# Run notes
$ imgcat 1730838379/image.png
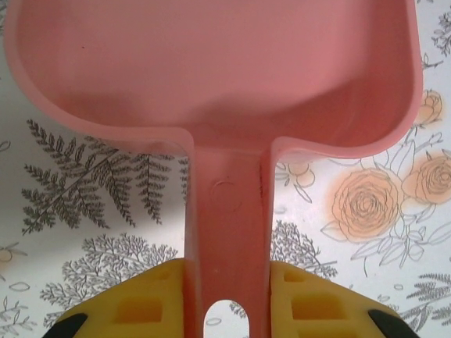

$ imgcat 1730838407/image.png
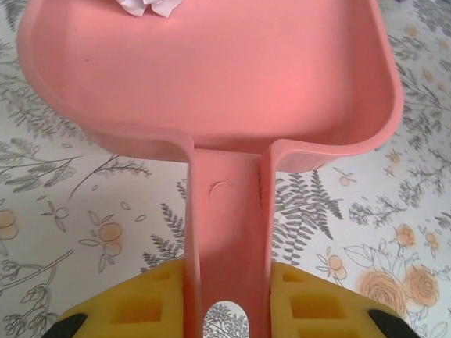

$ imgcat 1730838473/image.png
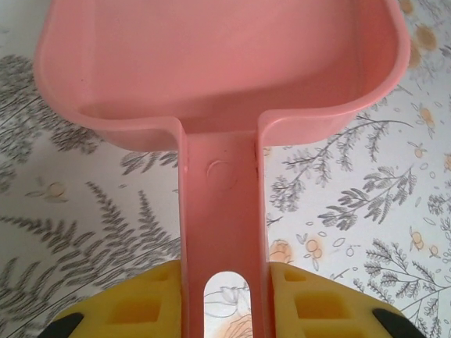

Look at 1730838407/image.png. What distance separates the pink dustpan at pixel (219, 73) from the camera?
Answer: The pink dustpan at pixel (219, 73) sits about 13.5 cm away.
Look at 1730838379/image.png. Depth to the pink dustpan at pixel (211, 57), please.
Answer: The camera is 12.8 cm from the pink dustpan at pixel (211, 57).
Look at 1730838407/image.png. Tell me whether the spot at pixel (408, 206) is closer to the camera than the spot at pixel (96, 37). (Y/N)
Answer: N
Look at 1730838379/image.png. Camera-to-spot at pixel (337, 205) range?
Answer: It's roughly 16.0 cm from the lens.
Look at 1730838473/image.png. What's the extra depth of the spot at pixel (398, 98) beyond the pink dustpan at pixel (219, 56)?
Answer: By about 13.8 cm.
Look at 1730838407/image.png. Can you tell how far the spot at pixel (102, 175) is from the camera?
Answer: Approximately 19.4 cm.
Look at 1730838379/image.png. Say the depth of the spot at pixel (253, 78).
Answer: That's 13.0 cm.
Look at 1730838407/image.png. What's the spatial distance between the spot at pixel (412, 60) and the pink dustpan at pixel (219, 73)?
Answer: Just about 30.0 cm.
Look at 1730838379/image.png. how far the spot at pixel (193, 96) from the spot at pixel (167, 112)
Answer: My estimate is 1.3 cm.
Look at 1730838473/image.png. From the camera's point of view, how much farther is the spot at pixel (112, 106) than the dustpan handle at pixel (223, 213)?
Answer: 3.8 cm, approximately.
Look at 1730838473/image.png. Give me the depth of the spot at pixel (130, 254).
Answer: 16.4 cm.
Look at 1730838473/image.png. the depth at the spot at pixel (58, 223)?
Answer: Roughly 15.5 cm from the viewpoint.
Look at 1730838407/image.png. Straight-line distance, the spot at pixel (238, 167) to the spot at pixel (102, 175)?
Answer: The distance is about 12.9 cm.
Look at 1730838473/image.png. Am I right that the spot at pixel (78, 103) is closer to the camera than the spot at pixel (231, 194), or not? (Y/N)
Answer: N
